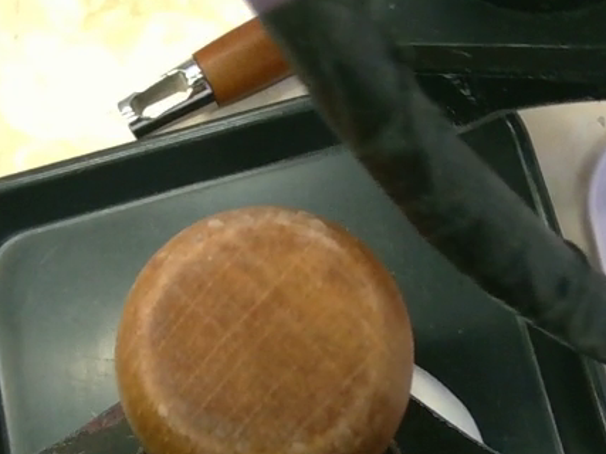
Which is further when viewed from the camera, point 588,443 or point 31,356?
point 31,356

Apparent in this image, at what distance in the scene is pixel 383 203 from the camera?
25.0 cm

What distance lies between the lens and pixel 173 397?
0.239ft

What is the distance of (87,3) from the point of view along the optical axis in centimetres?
27.8

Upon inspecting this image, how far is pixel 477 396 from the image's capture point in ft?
0.76

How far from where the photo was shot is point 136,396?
74 mm

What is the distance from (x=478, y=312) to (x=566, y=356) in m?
0.04

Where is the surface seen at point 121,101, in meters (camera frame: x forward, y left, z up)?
(0.241, 0.071, 0.049)

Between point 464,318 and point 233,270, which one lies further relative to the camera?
point 464,318

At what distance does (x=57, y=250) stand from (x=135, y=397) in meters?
0.20

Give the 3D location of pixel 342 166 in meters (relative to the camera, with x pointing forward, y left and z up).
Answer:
(0.254, -0.016, 0.024)

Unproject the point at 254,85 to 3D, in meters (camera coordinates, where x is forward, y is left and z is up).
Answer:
(0.248, 0.019, 0.056)

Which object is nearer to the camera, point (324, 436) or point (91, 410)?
point (324, 436)

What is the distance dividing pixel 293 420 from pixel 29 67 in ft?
0.83

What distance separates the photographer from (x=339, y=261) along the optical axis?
7.9cm

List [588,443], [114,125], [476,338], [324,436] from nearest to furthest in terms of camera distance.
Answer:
[324,436]
[588,443]
[476,338]
[114,125]

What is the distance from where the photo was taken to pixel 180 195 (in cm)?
25.6

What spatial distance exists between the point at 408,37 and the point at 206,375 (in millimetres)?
108

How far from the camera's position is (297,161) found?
0.26m

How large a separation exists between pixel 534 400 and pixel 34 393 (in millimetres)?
198

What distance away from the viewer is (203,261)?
0.259ft

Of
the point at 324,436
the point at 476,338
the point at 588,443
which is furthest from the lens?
the point at 476,338

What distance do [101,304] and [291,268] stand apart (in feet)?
0.63
